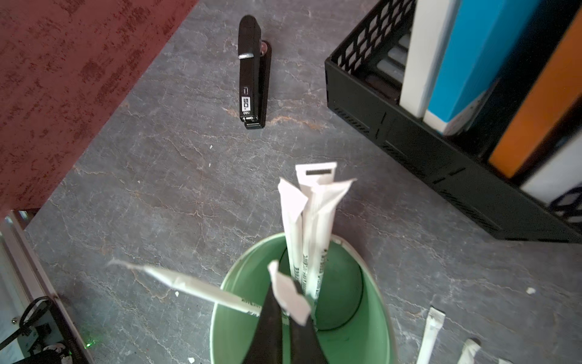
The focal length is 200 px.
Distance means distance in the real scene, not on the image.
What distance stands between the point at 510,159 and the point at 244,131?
302mm

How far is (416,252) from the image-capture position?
0.24 metres

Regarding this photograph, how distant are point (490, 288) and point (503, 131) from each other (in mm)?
163

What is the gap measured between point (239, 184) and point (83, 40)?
0.38 meters

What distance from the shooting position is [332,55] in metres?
0.22

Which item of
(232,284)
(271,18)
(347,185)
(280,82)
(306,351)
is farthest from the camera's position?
(271,18)

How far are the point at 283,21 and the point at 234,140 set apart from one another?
22.1 centimetres

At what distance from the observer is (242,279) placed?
14.5 cm

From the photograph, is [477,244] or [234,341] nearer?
[234,341]

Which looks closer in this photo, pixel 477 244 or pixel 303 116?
pixel 477 244

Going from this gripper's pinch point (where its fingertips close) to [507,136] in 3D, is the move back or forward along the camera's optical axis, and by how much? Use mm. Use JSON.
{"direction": "forward", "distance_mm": 56}

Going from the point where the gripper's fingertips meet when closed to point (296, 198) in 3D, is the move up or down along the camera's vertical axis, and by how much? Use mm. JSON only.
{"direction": "up", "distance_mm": 43}

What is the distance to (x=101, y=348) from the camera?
0.990 feet

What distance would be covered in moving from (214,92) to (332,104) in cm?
21.2

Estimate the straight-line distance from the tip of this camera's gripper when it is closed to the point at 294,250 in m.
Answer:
0.02

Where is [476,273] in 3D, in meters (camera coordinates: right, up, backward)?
(0.206, -0.097, -0.222)

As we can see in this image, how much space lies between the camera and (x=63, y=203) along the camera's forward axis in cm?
38.3

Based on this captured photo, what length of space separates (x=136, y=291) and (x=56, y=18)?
42.8 cm

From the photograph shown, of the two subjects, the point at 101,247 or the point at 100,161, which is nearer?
the point at 101,247

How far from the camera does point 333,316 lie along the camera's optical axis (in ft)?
0.80

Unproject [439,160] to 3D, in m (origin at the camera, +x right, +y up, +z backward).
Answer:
(0.149, 0.017, -0.199)

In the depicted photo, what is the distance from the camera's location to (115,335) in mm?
302

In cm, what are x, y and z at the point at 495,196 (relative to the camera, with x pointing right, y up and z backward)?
(18.2, -1.5, -17.8)

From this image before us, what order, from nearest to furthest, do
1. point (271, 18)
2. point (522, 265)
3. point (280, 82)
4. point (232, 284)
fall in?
point (232, 284)
point (522, 265)
point (280, 82)
point (271, 18)

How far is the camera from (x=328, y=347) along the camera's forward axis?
0.20 metres

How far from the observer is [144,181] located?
0.35 m

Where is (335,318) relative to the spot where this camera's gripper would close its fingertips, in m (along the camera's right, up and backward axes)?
(0.057, -0.104, -0.146)
